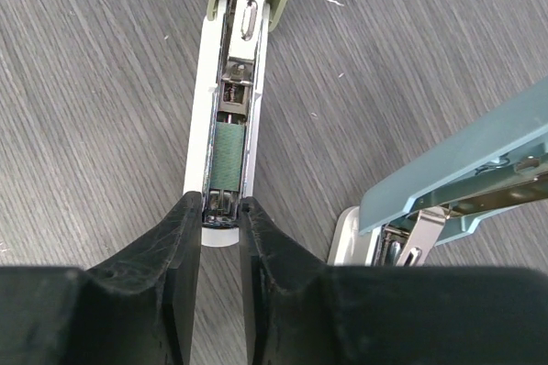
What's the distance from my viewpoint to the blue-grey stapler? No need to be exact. 10cm.
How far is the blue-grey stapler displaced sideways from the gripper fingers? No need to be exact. That's 8cm to the right.
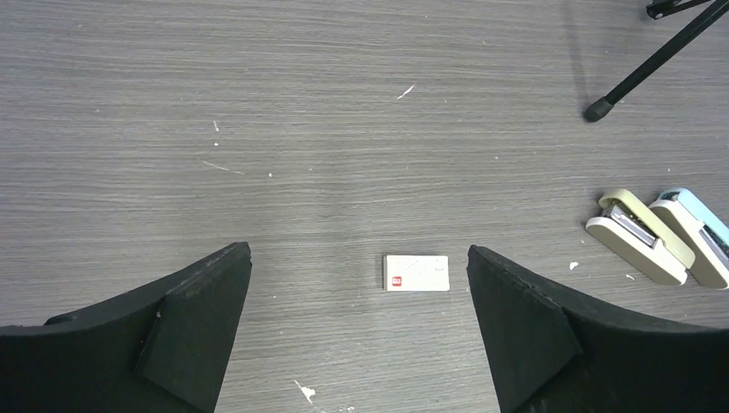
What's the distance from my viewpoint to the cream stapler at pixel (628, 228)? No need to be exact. 36cm.
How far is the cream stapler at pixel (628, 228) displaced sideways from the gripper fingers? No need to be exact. That's 26cm to the right.
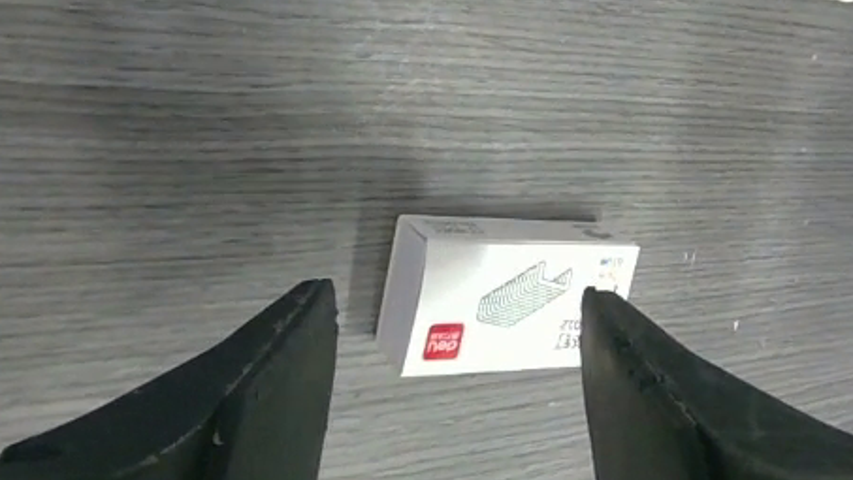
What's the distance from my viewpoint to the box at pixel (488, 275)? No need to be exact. 17cm.
